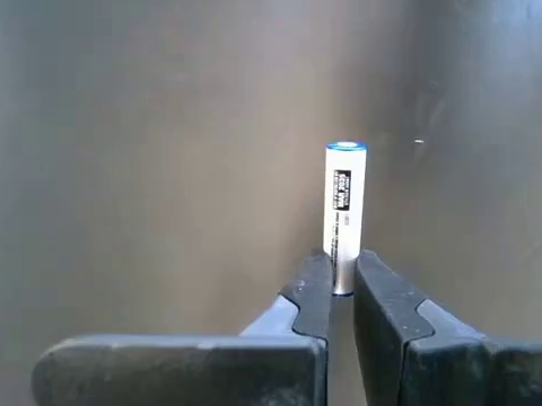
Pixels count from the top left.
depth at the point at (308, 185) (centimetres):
18.1
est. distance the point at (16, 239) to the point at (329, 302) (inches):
7.4
